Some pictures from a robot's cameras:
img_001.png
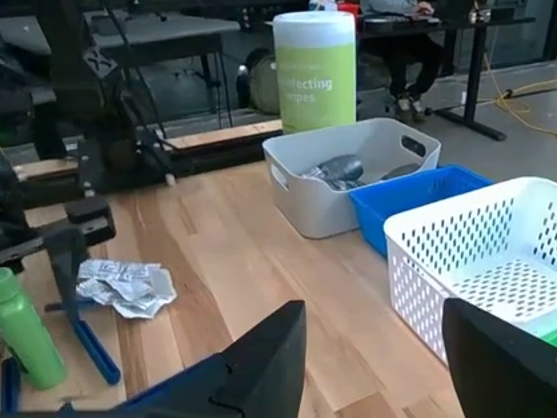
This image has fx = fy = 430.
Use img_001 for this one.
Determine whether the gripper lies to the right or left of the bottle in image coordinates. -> right
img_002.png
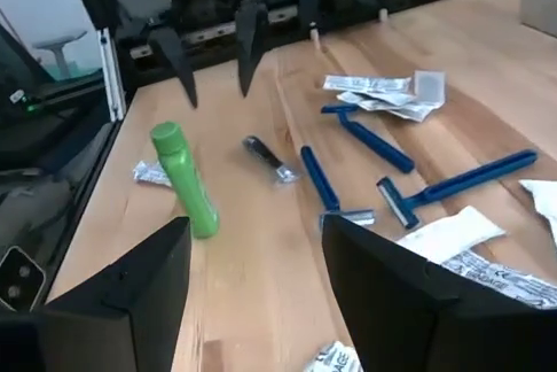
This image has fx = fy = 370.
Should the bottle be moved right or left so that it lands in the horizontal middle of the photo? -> right
